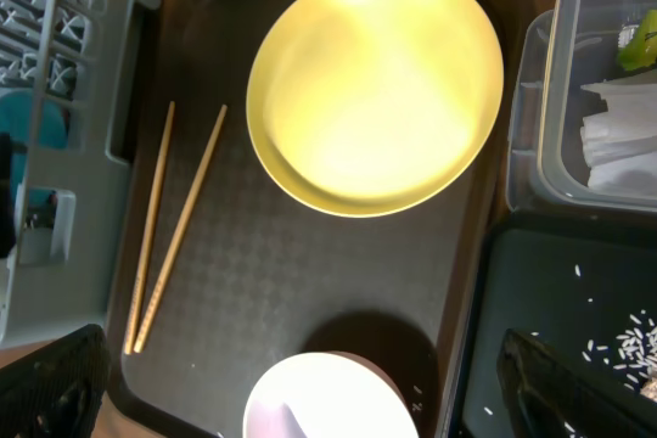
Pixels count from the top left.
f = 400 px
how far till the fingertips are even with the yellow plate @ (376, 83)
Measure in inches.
9.6
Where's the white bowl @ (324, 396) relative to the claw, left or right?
right
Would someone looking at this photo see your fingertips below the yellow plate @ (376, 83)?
yes
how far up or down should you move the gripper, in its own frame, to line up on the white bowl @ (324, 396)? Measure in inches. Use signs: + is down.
6.9
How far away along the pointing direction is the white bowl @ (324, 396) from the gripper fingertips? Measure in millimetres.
143
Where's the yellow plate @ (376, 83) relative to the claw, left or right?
right
